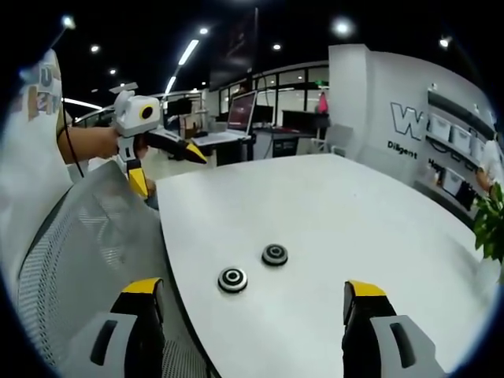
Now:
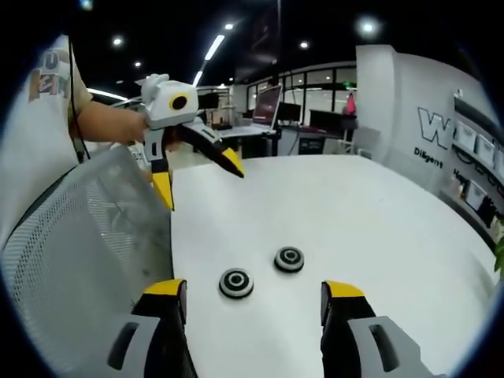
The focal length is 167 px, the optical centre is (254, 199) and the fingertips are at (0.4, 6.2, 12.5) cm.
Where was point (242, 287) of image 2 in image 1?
[238, 282]
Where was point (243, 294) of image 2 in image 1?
[240, 288]
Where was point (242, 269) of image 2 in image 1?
[236, 267]
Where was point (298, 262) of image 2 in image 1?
[283, 256]
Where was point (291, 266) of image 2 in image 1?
[277, 260]
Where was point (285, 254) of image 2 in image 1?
[271, 250]
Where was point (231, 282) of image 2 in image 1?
[228, 278]
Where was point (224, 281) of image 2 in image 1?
[223, 278]
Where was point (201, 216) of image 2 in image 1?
[189, 222]
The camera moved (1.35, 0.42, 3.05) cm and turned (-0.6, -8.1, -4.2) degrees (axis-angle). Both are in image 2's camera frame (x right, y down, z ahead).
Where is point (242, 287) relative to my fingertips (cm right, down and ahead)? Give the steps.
Match in image 1: (238, 282)
Lens distortion: too large to triangulate
Estimated depth ~ 18.2 cm
Right of the camera ~ -1.4 cm
Down from the camera ~ 10.8 cm
Offset = (right, down, depth) - fingertips = (-1.4, 10.8, 18.2) - (0.4, 6.2, 12.5) = (-1.8, 4.6, 5.7) cm
Between the fingers? no
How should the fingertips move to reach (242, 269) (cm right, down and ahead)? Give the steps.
Match in image 1: (236, 267)
Lens distortion: too large to triangulate
Estimated depth ~ 20.7 cm
Right of the camera ~ -1.6 cm
Down from the camera ~ 9.4 cm
Offset = (right, down, depth) - fingertips = (-1.6, 9.4, 20.7) - (0.4, 6.2, 12.5) = (-2.0, 3.2, 8.2) cm
Between the fingers? no
